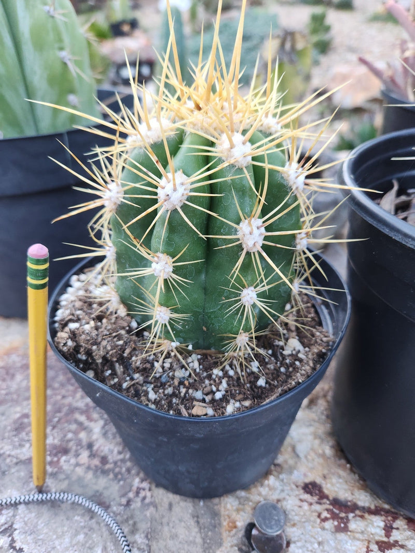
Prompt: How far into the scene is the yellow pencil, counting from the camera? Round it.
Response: 26 cm.

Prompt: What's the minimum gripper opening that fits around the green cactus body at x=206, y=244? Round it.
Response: 9 cm.

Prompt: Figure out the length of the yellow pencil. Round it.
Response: 11 cm.

